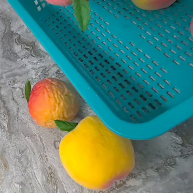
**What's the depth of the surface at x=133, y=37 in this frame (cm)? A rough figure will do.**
39 centimeters

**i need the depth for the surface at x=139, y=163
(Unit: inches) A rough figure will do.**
12 inches

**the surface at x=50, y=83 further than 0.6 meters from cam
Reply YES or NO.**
NO

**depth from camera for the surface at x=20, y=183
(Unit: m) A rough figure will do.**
0.31 meters

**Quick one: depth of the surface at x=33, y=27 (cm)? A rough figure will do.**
29 centimeters

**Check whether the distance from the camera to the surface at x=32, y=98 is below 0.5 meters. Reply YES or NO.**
YES

